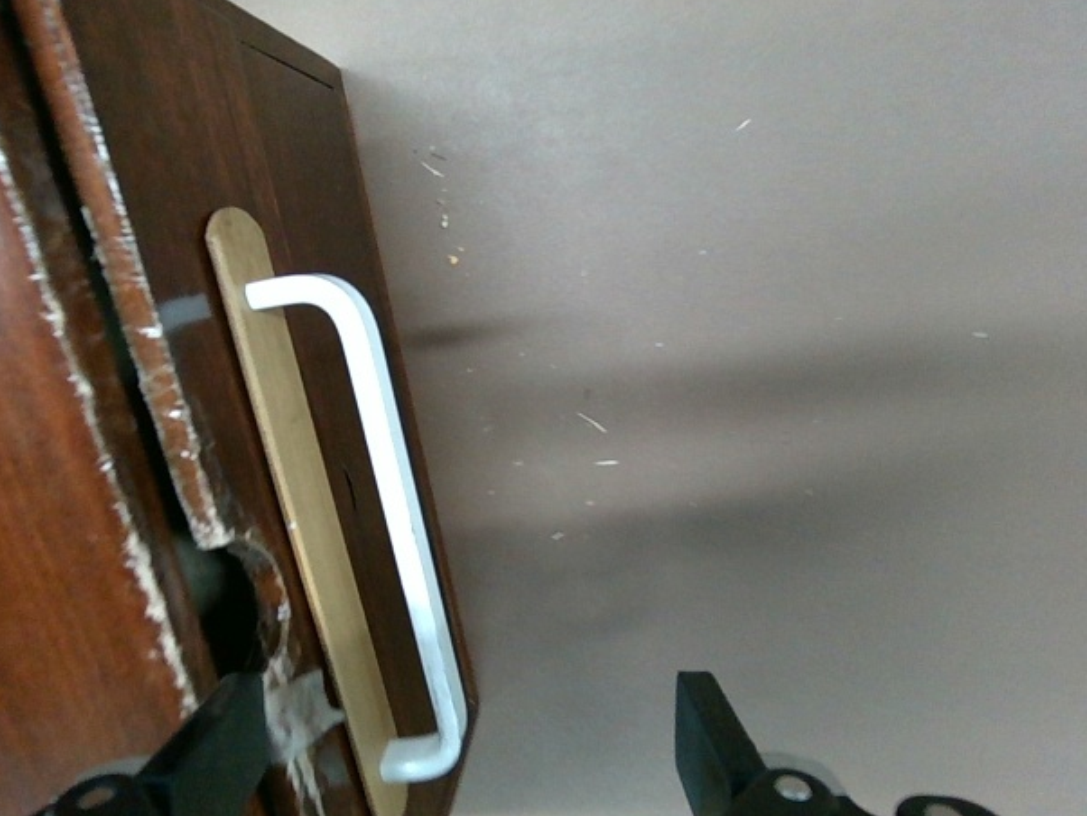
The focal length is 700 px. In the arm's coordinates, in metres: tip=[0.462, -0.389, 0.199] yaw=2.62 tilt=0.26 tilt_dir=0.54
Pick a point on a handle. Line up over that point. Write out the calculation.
Handle: pixel (410, 760)
Going straight down, the gripper lands at: (544, 434)
Error right in the image ≈ -0.027 m
Error up in the image ≈ -0.051 m
Image right, in the arm's axes = (cos(yaw), sin(yaw)) = (cos(2.62), sin(2.62)) = (-0.867, 0.498)
Image up, in the arm's axes = (-sin(yaw), cos(yaw)) = (-0.498, -0.867)
Move = error right * image right + error up * image up = -0.027 * (-0.867, 0.498) + (-0.051) * (-0.498, -0.867) = (0.049, 0.031) m
Goal = tip + move = (0.462, -0.389) + (0.049, 0.031) = (0.511, -0.358) m
Length of the move = sqrt(0.049^2 + 0.031^2) = 0.058 m
Lined up before moving (within 0.02 m)? 0.058 >= 0.02, so no
